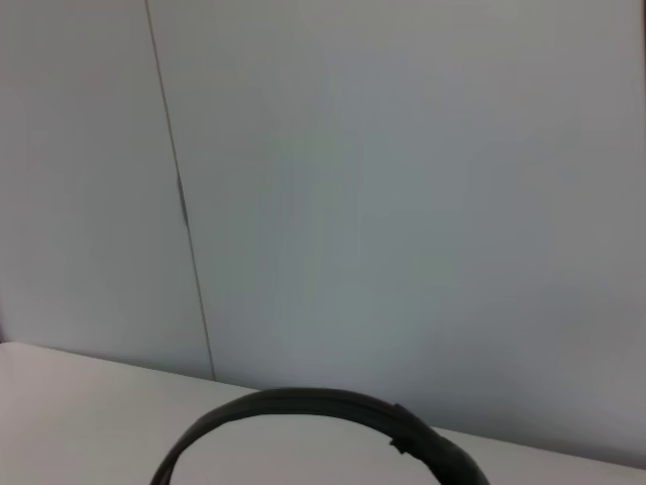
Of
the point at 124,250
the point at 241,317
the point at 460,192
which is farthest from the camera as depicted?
the point at 124,250

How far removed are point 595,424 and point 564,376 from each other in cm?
3.7

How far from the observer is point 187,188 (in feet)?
1.901

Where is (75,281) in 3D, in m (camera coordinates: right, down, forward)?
(-0.292, 0.043, 0.708)

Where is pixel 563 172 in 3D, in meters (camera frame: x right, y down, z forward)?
(0.149, -0.046, 0.391)

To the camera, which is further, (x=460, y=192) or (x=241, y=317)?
(x=241, y=317)

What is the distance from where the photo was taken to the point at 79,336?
0.731m

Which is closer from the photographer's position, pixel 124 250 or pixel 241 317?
pixel 241 317

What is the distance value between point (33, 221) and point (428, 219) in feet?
1.640

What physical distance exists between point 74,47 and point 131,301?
10.43 inches

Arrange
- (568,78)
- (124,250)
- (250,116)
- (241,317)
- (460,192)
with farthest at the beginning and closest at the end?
(124,250), (241,317), (250,116), (460,192), (568,78)

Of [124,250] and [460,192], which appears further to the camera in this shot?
[124,250]

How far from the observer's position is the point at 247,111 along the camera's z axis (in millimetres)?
520

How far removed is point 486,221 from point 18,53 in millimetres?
535

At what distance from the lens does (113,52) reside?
587mm

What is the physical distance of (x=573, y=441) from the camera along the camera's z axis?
1.405 feet

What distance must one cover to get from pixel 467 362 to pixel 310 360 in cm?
14.9

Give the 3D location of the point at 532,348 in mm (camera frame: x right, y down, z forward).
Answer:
(142, 73, 430)

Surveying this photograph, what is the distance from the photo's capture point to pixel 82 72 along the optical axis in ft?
2.023

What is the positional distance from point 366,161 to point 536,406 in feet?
0.712

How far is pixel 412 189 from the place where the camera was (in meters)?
0.453

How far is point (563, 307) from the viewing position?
41.2 centimetres

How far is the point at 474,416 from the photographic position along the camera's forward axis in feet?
1.533
